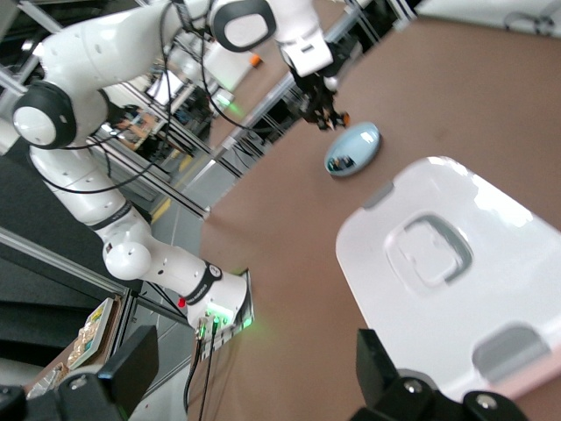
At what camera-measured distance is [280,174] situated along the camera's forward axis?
1.27m

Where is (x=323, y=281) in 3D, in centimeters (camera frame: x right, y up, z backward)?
(9.6, -16.1, -79.1)

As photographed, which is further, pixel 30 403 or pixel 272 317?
pixel 272 317

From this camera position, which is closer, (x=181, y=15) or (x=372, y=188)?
(x=181, y=15)

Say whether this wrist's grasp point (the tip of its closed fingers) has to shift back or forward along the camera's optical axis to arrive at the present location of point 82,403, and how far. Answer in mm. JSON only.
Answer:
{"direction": "back", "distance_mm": 67}

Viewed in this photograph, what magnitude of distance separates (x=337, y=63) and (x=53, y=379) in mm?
1776

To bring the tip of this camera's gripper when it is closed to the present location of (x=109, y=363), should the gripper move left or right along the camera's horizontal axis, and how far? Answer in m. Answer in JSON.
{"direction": "left", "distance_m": 0.050}

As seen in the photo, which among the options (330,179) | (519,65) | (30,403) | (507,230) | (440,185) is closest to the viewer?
(30,403)

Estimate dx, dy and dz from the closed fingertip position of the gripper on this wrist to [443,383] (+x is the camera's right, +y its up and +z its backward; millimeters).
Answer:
(180, -121, -190)

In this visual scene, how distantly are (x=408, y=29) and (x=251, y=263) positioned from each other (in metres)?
0.99

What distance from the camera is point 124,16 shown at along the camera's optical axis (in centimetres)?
52.0

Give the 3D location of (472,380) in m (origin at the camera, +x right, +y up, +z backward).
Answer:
(0.191, -0.170, -0.339)

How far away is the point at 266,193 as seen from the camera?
4.160 feet

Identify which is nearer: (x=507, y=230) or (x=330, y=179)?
(x=507, y=230)

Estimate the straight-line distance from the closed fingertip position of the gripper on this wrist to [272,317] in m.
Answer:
0.71

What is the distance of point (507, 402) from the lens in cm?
9.6

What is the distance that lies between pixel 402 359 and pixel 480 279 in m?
0.13

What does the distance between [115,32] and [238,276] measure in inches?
27.75

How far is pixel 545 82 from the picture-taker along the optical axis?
0.67m

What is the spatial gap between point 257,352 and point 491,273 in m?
0.59

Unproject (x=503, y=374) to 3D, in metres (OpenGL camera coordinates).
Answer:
(0.215, -0.159, -0.327)

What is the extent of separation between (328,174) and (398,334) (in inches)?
26.66

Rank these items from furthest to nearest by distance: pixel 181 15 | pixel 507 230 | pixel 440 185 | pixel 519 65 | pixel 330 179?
pixel 330 179
pixel 519 65
pixel 181 15
pixel 440 185
pixel 507 230

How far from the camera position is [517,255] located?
1.214 feet

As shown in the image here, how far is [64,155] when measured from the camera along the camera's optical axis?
61.9cm

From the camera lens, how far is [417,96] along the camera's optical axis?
36.95 inches

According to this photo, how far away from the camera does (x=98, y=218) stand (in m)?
0.70
